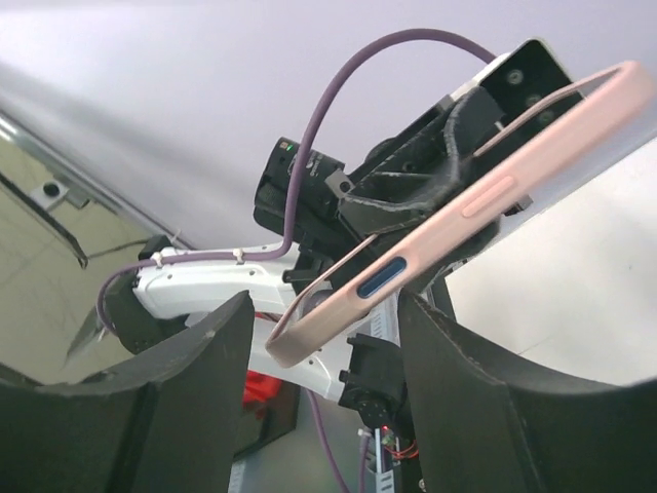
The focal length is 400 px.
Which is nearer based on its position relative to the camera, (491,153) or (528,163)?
(528,163)

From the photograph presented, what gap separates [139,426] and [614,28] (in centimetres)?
70.7

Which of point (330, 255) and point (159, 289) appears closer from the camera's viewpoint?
point (330, 255)

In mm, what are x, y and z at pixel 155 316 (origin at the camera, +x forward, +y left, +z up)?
(411, 179, -67)

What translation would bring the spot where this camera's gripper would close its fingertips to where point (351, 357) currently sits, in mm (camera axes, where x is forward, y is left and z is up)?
(305, -26, -103)

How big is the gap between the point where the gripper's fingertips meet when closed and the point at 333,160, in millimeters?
146

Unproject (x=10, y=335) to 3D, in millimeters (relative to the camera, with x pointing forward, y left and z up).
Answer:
(2203, 1772, -464)

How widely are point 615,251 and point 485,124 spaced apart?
1.264 ft

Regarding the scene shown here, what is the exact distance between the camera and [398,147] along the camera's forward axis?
0.719ft

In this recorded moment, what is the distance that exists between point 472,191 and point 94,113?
2.306 ft

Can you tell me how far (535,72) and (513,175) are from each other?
0.14 meters

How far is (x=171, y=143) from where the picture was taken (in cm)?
65.9

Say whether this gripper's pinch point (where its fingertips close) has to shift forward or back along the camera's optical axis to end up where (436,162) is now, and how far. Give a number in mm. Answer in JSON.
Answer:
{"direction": "forward", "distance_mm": 53}

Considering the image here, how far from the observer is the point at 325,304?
0.13 metres

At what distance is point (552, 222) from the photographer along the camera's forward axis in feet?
1.88

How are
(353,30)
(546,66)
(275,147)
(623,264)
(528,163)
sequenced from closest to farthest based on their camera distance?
(528,163), (546,66), (275,147), (623,264), (353,30)

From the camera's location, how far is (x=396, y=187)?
18.8 centimetres

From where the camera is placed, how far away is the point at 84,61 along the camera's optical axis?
0.60 m

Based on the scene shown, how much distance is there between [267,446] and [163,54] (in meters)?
0.68

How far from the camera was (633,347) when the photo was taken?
1.273 feet

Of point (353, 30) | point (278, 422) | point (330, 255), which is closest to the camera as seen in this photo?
point (330, 255)

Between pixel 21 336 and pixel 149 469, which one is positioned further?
pixel 21 336

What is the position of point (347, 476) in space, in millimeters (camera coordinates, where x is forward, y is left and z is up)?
(561, -25, -316)

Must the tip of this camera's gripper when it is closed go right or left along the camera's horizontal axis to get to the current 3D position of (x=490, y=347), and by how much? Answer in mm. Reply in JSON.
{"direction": "right", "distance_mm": 38}

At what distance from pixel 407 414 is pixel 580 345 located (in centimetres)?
20.6

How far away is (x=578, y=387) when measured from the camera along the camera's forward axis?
63 millimetres

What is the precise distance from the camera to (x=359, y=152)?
655mm
